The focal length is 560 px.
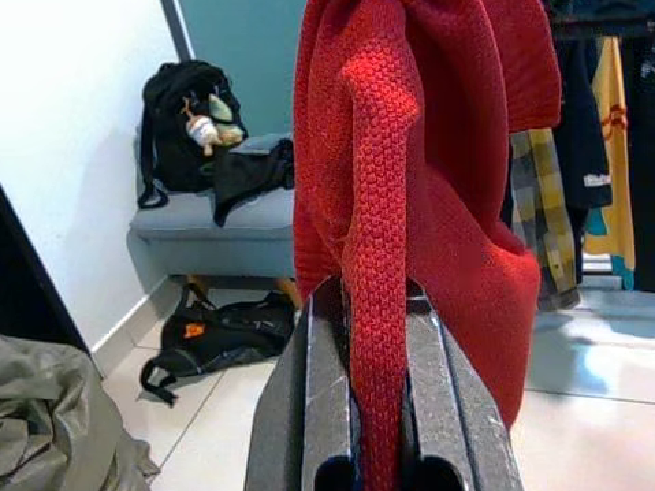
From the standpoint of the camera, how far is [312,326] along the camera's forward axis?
0.270 ft

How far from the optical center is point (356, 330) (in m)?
0.075

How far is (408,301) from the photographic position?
85mm

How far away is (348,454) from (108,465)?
110.1cm

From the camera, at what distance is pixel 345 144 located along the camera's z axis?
8.7 centimetres

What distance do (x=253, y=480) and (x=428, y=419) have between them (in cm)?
2.2

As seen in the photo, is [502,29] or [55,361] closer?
[502,29]

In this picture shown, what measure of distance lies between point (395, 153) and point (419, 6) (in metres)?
0.029

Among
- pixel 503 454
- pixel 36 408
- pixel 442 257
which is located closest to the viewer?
pixel 503 454

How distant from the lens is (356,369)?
0.074 meters

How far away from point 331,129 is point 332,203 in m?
0.012

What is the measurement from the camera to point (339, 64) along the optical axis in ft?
0.294

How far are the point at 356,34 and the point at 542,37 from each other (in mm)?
72

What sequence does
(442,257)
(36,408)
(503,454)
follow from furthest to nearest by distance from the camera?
(36,408) → (442,257) → (503,454)

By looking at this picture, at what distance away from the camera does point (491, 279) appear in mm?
136

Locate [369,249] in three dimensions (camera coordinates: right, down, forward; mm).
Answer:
(6, 1, 75)

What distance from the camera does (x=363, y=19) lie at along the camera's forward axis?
0.087m

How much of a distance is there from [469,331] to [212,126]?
4.685ft

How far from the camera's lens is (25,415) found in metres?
0.938

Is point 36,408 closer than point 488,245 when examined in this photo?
No

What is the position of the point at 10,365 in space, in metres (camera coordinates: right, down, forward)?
(-0.523, 0.198, 0.917)

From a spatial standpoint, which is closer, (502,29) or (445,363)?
(445,363)

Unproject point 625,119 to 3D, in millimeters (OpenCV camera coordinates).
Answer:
(537, -227, 978)
